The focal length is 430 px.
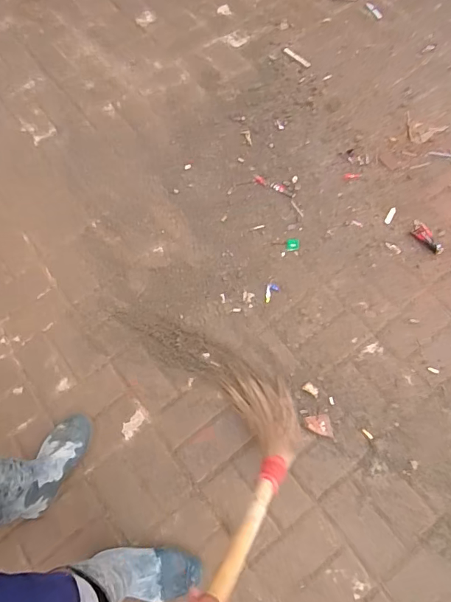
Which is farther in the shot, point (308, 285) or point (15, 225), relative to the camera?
point (15, 225)

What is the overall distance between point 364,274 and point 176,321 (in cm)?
59.9

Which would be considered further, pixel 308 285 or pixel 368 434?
pixel 308 285

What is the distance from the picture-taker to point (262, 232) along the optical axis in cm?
139.7

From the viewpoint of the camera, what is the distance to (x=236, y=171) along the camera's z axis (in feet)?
4.944

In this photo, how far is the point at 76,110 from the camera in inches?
65.33

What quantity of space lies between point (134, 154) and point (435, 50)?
1.322 meters

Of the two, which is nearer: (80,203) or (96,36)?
(80,203)

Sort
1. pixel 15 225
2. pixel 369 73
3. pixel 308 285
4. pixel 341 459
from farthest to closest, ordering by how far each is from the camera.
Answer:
pixel 369 73 → pixel 15 225 → pixel 308 285 → pixel 341 459

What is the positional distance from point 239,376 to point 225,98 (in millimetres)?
1108

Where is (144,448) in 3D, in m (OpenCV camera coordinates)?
(-0.218, 0.396, 1.154)

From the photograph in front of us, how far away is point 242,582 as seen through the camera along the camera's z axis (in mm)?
1000

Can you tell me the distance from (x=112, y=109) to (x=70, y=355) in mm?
961

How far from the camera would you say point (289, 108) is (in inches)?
64.57

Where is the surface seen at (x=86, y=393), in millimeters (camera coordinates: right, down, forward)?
(-394, 262, 1219)

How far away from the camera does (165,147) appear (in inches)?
61.41

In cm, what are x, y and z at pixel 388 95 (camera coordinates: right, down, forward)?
(63.6, -79.9, 167.6)

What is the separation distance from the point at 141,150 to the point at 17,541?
125.5 centimetres

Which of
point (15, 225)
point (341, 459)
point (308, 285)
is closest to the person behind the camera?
point (341, 459)

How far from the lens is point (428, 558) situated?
1.028 metres

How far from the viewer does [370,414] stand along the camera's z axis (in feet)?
3.809

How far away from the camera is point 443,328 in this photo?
49.52 inches

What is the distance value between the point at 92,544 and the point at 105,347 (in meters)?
0.505
